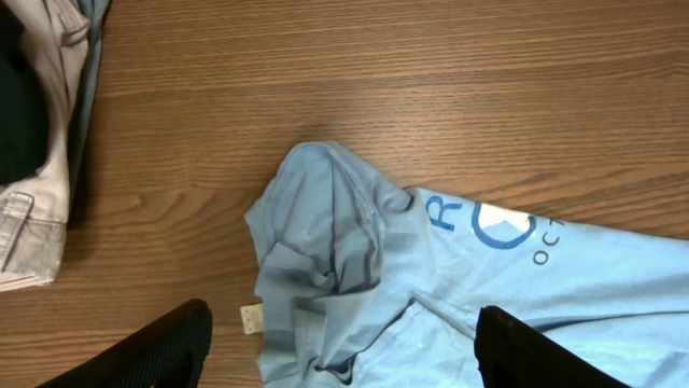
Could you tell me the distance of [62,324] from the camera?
319mm

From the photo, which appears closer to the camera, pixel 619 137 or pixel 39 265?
pixel 39 265

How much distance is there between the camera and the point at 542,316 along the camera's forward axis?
324 millimetres

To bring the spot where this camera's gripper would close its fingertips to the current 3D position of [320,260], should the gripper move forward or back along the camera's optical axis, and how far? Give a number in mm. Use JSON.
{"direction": "forward", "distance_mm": 219}

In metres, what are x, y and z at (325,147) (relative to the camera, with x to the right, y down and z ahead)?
(-0.018, -0.041, 0.305)

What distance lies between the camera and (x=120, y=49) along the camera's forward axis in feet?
0.996

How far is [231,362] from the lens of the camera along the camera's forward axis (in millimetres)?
324

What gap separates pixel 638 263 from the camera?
0.323m

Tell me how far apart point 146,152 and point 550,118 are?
36.4 centimetres

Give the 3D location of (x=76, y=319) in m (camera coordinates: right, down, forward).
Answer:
(-0.248, 0.115, 0.319)

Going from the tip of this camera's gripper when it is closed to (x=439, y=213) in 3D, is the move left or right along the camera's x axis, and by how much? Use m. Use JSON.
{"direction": "right", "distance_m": 0.085}

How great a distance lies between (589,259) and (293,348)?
0.283 m

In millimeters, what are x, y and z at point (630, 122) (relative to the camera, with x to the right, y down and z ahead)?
(258, -66, 314)

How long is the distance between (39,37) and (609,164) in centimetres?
47.1

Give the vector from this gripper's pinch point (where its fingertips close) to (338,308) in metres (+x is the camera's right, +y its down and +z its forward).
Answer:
(-0.005, 0.064, 0.205)

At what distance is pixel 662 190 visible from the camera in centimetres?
31.9

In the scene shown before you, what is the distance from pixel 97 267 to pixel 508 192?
0.381 m

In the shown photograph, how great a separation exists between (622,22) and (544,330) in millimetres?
287

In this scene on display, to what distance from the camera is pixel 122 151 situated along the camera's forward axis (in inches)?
12.20

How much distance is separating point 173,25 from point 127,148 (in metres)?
0.116

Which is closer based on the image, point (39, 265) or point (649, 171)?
point (39, 265)

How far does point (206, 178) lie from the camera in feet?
1.026

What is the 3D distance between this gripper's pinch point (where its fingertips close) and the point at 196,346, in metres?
0.038

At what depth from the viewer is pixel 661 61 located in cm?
31.1
